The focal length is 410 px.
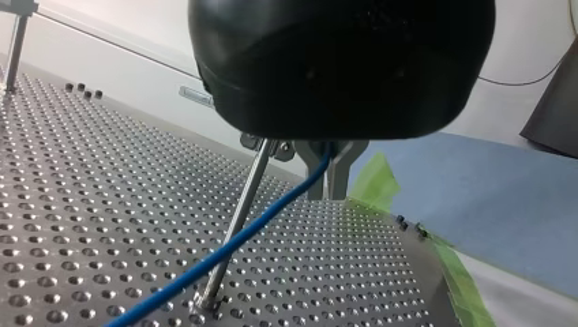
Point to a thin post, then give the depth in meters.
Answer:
[256, 179], 0.236 meters

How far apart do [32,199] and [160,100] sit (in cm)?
85.9

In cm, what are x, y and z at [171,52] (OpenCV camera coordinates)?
(-36.2, -36.6, 122.4)

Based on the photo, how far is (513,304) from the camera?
0.48 m

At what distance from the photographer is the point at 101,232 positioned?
28.7 cm

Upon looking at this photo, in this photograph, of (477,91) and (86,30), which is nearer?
(86,30)

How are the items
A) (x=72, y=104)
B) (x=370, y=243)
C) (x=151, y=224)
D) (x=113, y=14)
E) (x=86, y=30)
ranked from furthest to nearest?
(x=113, y=14) → (x=86, y=30) → (x=72, y=104) → (x=370, y=243) → (x=151, y=224)

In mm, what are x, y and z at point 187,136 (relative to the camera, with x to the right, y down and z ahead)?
(-155, -58, 604)

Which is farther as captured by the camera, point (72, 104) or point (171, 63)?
point (171, 63)

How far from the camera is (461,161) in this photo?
0.98 m

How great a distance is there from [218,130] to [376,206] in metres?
0.58

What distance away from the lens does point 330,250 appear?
41.8cm

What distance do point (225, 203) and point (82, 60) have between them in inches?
35.66

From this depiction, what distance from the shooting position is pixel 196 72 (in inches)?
42.62

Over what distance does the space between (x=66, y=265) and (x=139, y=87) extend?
3.102 ft

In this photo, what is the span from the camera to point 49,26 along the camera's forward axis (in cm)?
109.0

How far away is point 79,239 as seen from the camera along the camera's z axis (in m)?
0.27

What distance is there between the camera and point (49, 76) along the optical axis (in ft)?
2.04
